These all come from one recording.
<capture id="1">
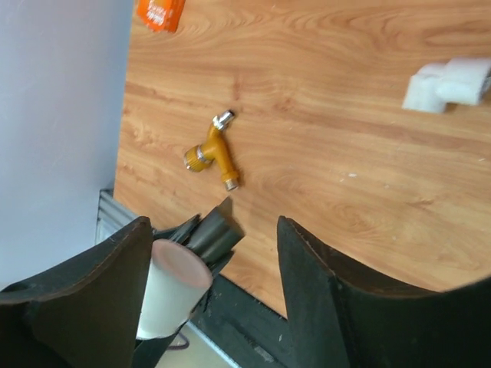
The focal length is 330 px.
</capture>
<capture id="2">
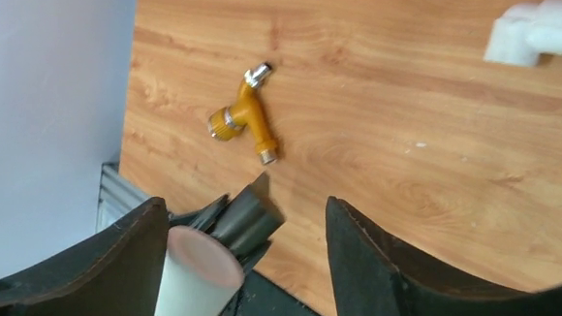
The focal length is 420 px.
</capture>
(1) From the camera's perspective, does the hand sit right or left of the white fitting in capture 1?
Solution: left
